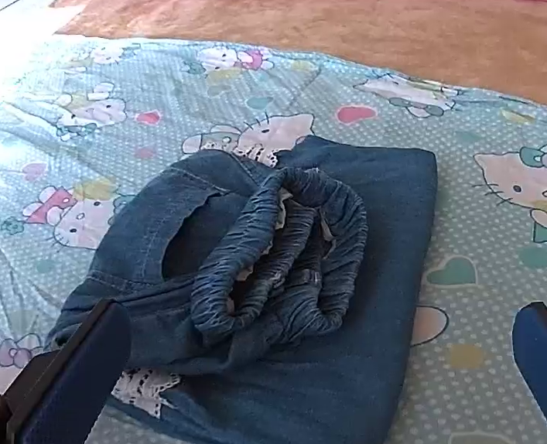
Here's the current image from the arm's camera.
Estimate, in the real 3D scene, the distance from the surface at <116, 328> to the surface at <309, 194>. 17.2 cm.
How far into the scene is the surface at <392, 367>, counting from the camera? 21.8 cm.
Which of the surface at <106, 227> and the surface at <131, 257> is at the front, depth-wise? The surface at <131, 257>.
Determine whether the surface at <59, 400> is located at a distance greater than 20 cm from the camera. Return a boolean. False
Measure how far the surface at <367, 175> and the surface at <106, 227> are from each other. 20.5 cm.
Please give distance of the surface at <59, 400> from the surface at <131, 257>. 18.6 cm.
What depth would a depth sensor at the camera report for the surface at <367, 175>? 31.3 cm.
